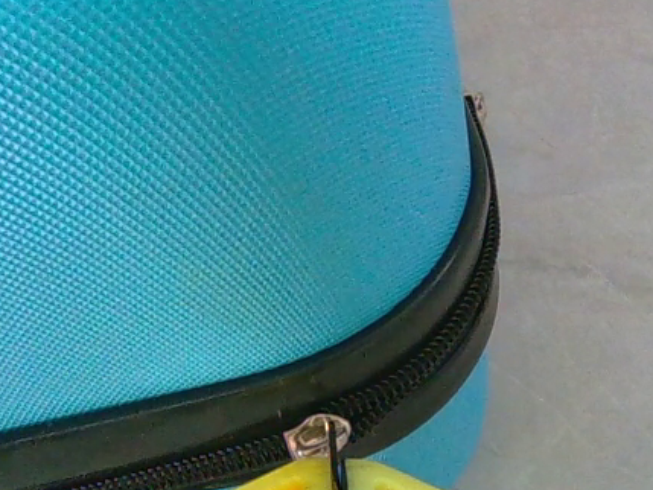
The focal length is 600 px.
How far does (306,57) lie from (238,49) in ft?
0.036

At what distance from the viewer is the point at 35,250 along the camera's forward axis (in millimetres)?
85

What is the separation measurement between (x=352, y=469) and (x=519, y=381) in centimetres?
14.9

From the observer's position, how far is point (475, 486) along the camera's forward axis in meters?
0.196

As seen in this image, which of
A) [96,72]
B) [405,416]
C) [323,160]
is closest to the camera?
[96,72]

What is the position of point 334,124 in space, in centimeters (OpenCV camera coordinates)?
(0.1, -1.9, 9.4)

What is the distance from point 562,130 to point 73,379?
0.884ft

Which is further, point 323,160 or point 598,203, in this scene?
point 598,203

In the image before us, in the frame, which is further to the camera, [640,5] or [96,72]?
[640,5]

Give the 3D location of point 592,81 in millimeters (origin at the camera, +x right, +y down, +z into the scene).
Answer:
(142, -87, 319)

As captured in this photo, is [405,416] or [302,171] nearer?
[302,171]

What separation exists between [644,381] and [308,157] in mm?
171

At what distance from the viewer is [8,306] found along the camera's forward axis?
3.53 inches

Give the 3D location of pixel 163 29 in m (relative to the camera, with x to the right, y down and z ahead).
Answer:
(-0.020, -0.027, 0.075)

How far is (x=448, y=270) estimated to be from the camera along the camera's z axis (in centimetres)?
12.1

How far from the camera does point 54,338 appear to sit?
0.095m

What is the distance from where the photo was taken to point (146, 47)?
7.5 cm

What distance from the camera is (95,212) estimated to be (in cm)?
8.4

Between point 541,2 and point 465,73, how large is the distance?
0.277 ft

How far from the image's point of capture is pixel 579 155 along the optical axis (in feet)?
0.937

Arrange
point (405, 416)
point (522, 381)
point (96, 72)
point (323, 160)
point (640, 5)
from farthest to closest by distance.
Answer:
point (640, 5)
point (522, 381)
point (405, 416)
point (323, 160)
point (96, 72)

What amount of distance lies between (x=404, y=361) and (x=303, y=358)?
21mm

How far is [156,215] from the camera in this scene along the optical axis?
87mm
